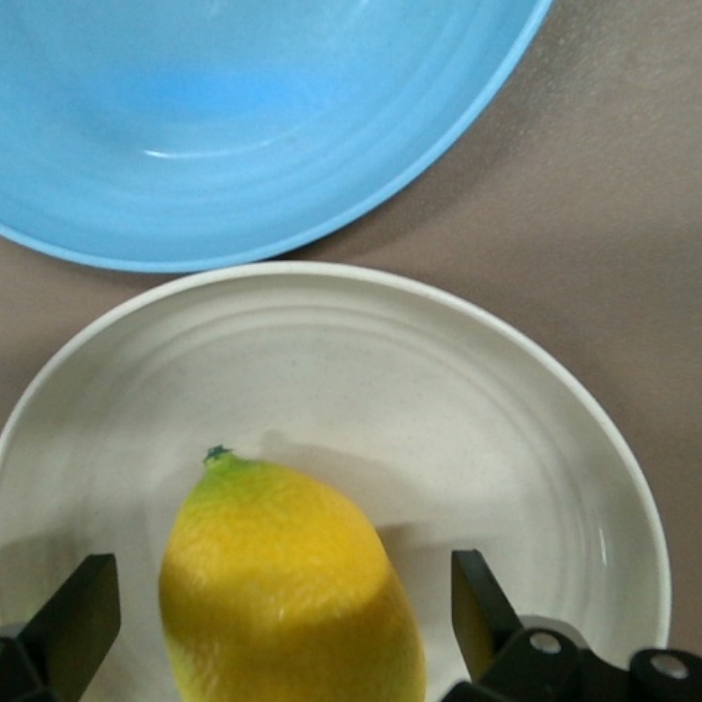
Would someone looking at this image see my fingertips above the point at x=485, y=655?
Yes.
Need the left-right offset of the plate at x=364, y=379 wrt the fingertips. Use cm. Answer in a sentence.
That's 2.2 cm right.
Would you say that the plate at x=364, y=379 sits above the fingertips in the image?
Yes.
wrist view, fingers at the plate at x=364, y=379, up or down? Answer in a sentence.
The gripper should go up.
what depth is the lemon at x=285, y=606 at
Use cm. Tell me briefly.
Close to 12.7 cm.
